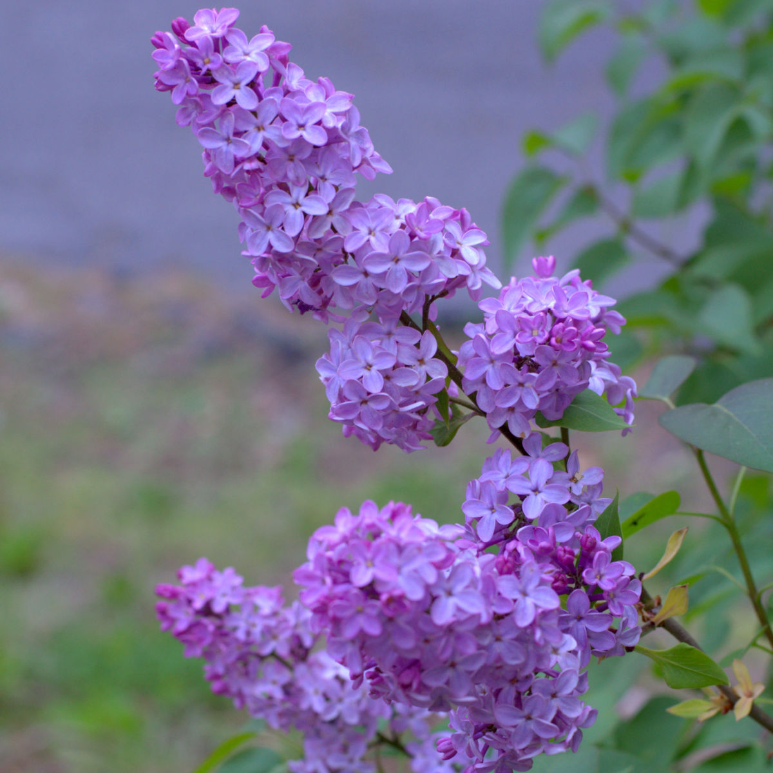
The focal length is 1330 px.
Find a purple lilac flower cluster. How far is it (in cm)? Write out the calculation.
Pixel: (322, 219)
Opposite edges: (198, 11), (430, 426)
Span in pixels = sqrt((430 - 198)^2 + (426 - 11)^2) = 475 px
Real span: about 13.7 cm
Depth = focal length * real span / span in pixels = 1330 * 13.7 / 475 = 38.4 cm
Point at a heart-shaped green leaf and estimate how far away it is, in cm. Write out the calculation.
Pixel: (586, 415)
Opposite edges: (536, 417), (620, 417)
Span in pixels = 620 - 536 = 84 px
Real span: about 2.4 cm
Depth = focal length * real span / span in pixels = 1330 * 2.4 / 84 = 38.0 cm
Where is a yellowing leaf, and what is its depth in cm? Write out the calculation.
Pixel: (668, 552)
Opposite edges: (648, 579), (687, 526)
Span in pixels = sqrt((687 - 648)^2 + (579 - 526)^2) = 66 px
Real span: about 2.0 cm
Depth = focal length * real span / span in pixels = 1330 * 2.0 / 66 = 40.3 cm
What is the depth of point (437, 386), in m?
0.380
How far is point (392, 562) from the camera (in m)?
0.347
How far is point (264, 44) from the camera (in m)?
0.387
